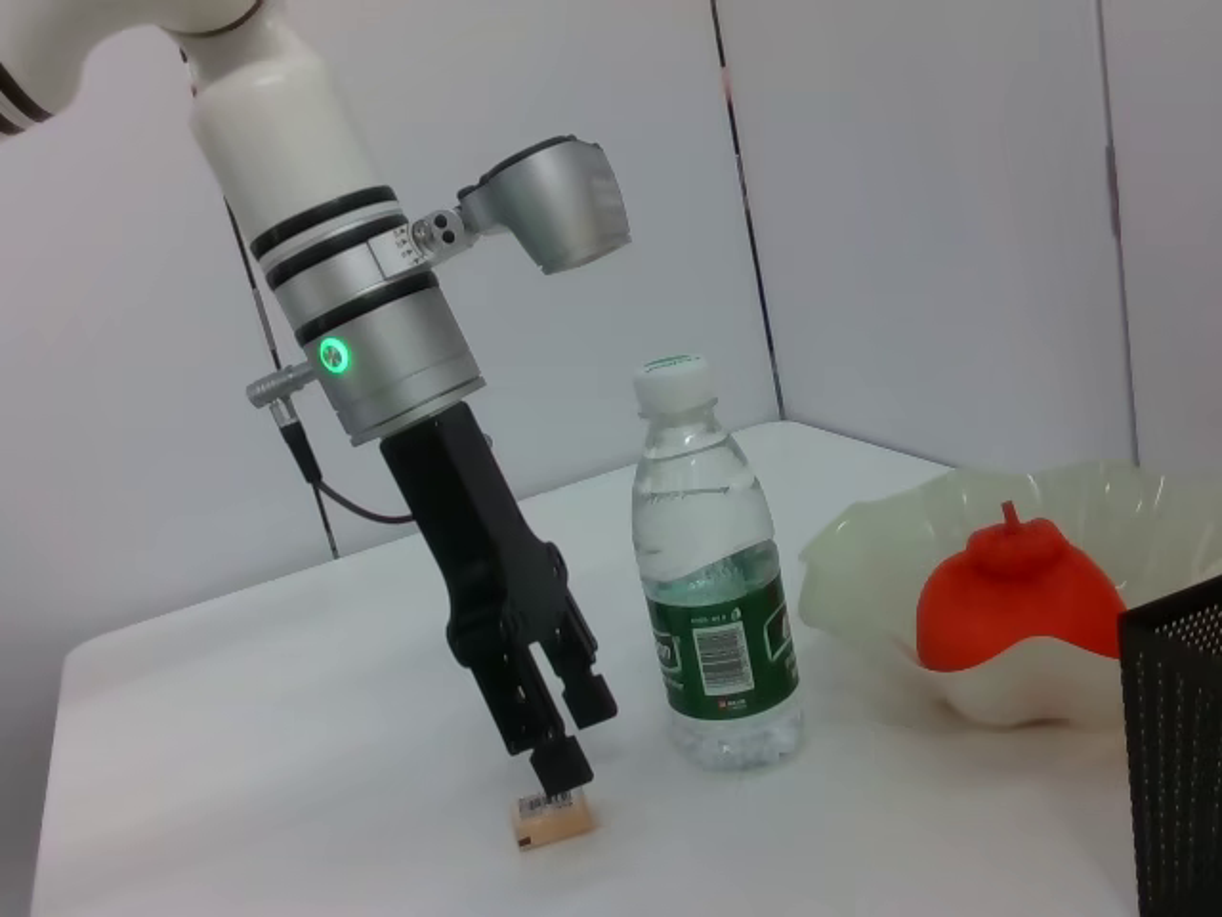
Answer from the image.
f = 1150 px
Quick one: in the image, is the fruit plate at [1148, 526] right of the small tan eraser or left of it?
right
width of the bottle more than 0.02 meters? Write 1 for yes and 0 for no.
1
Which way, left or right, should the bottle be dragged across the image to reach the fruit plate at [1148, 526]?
right
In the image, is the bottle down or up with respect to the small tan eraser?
up
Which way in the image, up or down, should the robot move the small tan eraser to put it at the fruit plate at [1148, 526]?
up
